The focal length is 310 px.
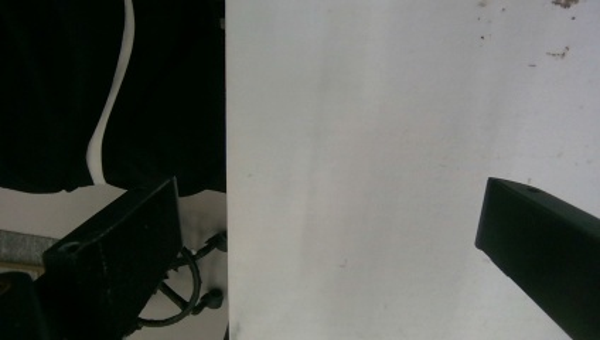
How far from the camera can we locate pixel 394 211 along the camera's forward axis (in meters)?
0.25

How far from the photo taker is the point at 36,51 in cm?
27.0

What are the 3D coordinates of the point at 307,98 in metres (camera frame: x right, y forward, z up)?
(0.006, 0.235, 0.054)

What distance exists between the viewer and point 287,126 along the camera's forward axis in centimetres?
24.1

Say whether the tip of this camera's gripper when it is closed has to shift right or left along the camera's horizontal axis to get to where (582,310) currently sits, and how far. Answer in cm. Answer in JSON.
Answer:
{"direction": "right", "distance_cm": 5.0}

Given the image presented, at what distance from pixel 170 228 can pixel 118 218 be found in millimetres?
22

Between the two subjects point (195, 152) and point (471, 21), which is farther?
point (195, 152)

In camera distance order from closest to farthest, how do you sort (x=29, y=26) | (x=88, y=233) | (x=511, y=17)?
(x=88, y=233)
(x=511, y=17)
(x=29, y=26)

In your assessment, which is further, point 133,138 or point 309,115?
point 133,138

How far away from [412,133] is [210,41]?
0.842 feet

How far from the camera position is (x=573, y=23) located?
8.34 inches

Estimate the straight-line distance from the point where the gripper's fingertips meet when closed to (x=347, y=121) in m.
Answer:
0.14

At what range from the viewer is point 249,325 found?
279 millimetres

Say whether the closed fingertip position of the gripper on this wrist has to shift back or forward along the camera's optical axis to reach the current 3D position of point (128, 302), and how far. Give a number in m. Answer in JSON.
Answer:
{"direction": "back", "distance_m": 0.044}

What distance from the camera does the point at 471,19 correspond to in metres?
0.22

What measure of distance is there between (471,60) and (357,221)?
14.8 centimetres

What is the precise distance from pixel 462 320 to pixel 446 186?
121mm

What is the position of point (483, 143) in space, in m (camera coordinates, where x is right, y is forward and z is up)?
(0.139, 0.232, 0.020)

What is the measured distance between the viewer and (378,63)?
0.743 feet

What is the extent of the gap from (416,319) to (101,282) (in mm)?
270

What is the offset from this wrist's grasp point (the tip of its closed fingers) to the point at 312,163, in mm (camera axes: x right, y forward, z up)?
(1, 133, 11)

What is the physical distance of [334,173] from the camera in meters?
0.24

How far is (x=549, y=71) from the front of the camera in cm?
21.9

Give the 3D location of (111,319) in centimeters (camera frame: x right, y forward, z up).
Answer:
(-3.9, 6.3, -3.1)

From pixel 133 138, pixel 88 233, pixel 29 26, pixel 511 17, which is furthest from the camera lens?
pixel 133 138

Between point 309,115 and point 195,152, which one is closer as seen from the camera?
point 309,115

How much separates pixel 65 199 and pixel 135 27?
103.7 cm
